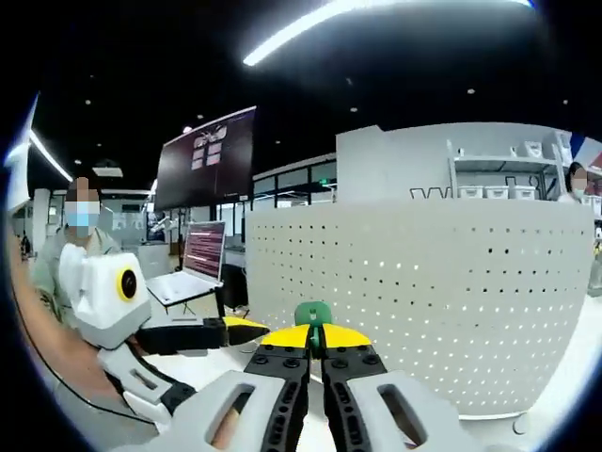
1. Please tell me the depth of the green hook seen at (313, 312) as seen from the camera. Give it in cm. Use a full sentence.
The green hook seen at (313, 312) sits 12.3 cm from the camera.
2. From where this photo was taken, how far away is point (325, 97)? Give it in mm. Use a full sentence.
The camera is separated from point (325, 97) by 2160 mm.
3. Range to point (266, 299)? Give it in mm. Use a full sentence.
The range from the camera to point (266, 299) is 437 mm.
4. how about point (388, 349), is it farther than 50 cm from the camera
nope
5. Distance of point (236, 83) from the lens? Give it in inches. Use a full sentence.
From the lens, point (236, 83) is about 70.3 in away.
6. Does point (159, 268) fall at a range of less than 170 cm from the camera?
nope
